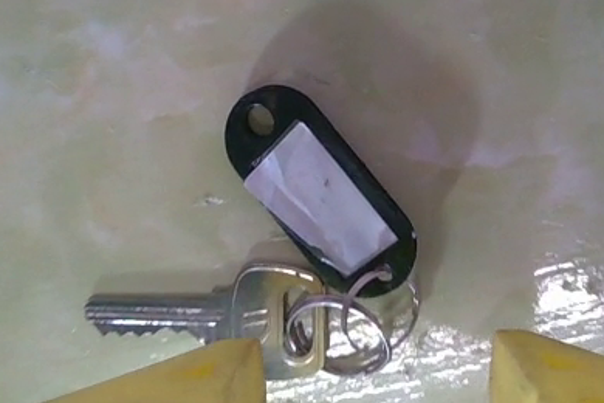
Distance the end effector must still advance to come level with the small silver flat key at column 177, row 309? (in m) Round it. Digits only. 0.03
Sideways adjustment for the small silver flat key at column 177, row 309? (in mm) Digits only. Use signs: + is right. -43
